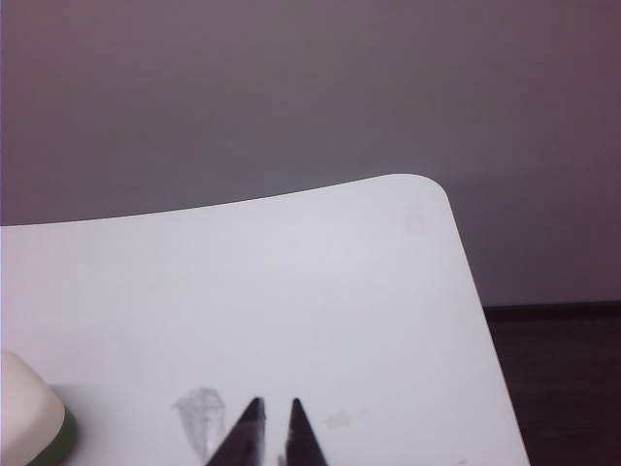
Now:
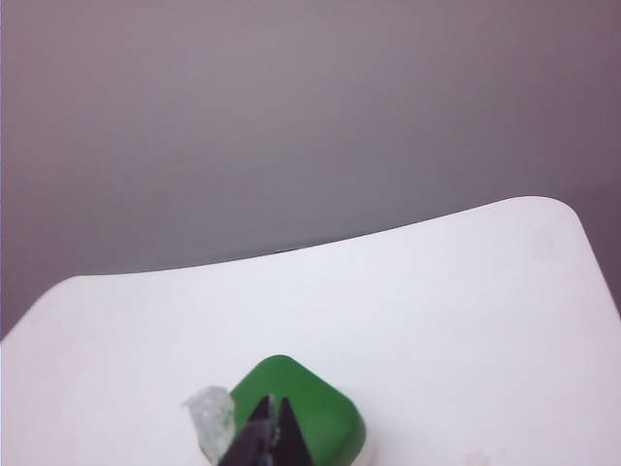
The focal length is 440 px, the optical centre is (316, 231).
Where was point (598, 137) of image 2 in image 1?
[468, 130]
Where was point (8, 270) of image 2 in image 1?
out of view
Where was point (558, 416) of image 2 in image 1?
[415, 376]
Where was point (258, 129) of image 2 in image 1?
[136, 79]
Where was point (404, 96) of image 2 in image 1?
[297, 65]
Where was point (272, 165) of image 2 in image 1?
[150, 122]
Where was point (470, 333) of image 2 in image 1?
[341, 299]
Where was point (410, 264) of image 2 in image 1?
[290, 231]
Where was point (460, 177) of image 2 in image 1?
[346, 156]
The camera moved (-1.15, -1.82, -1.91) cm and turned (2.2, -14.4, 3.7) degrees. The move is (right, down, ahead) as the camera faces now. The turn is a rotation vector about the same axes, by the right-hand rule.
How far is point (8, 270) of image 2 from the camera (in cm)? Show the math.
Match in image 1: out of view, so can't triangulate
Estimated depth ~ 114.1 cm
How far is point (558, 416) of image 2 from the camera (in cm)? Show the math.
Match in image 1: (415, 376)
Lens distortion: small
Corrected for the turn = (415, 376) rotated by (-2.2, 14.4, -3.7) degrees = (555, 399)
Shift in y = 399 - 416 = -17 px
Pixels from centre = 399 - 231 = 168 px
Depth = (focal length * move down - pixels from centre * move ahead) / shift = (440 * (-1.82) - 168 * (-1.91)) / (-17) = (-800.8 - (-320.88)) / (-17) = -479.92 / (-17) = 28.2 cm
